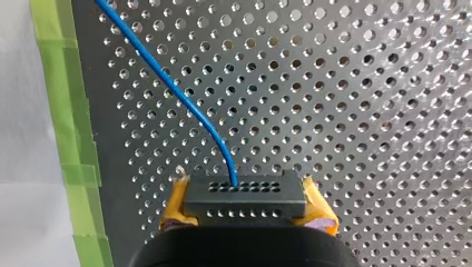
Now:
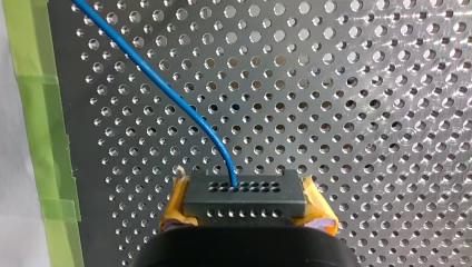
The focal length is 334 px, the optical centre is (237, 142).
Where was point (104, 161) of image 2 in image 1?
[123, 126]
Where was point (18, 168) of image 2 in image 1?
[40, 134]
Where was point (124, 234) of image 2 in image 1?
[143, 198]
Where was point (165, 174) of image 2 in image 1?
[182, 137]
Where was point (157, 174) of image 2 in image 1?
[175, 137]
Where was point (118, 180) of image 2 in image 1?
[137, 144]
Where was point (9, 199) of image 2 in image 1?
[32, 166]
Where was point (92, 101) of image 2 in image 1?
[111, 65]
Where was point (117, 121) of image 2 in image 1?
[135, 85]
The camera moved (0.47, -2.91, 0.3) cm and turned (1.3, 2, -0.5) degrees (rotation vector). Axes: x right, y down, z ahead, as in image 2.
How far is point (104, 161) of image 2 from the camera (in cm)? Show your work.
Match in image 1: (123, 126)
Lens distortion: small
With the camera's turn undone = (123, 126) rotated by (-1.3, -2, 0.5) degrees = (110, 132)
Parallax in y = 132 - 161 = -29 px
Pixels from centre = 132 - 142 = -10 px
Depth = (focal length · move down - pixels from centre · move ahead) / parallax = (334 · (-2.91) - (-10) · 0.3) / (-29) = (-971.94 - (-3)) / (-29) = -968.94 / (-29) = 33.4 cm
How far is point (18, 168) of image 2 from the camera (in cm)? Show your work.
Match in image 1: (40, 134)
Lens distortion: small
With the camera's turn undone = (40, 134) rotated by (-1.3, -2, 0.5) degrees = (24, 140)
Parallax in y = 140 - 168 = -28 px
Pixels from centre = 140 - 142 = -2 px
Depth = (focal length · move down - pixels from centre · move ahead) / parallax = (334 · (-2.91) - (-2) · 0.3) / (-28) = (-971.94 - (-0.6)) / (-28) = -971.34 / (-28) = 34.7 cm
